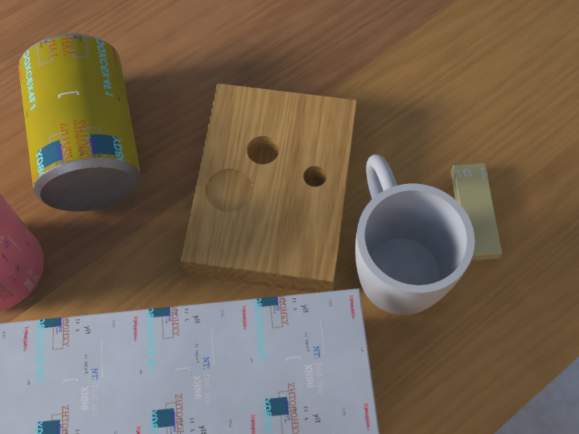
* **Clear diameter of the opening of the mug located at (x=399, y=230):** 6.4 centimeters
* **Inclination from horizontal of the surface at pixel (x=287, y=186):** 0 degrees
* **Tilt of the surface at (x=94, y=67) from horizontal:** 35 degrees
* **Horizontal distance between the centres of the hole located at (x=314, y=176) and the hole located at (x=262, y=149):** 4.3 centimeters
